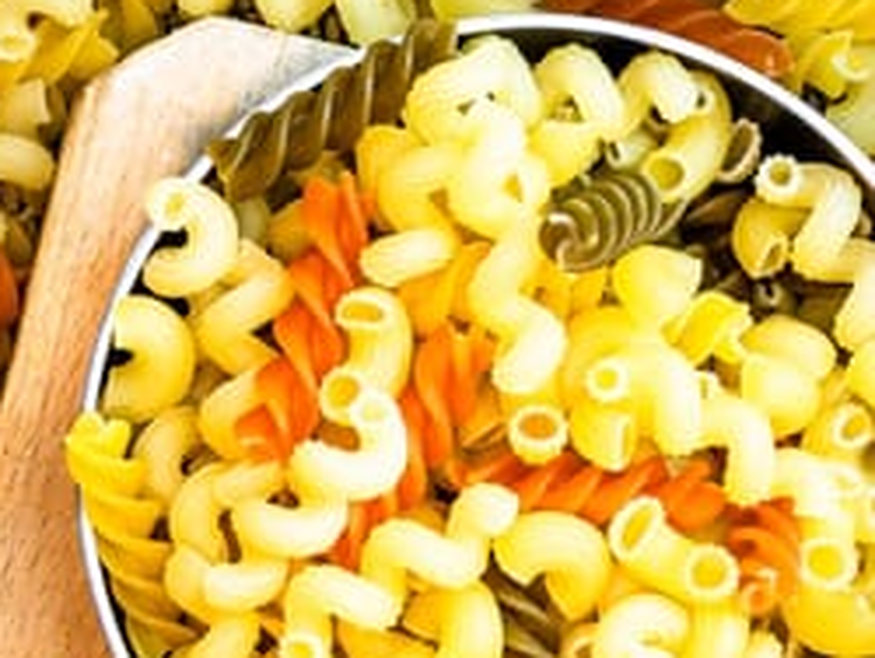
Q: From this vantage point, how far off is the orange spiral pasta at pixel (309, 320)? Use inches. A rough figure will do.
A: 28 inches
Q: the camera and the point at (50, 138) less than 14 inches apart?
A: No
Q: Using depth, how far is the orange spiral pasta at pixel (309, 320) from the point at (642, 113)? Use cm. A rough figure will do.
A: 6 centimeters
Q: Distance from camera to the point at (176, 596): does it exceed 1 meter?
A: No
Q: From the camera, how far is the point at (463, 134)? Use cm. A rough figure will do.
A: 70 centimeters
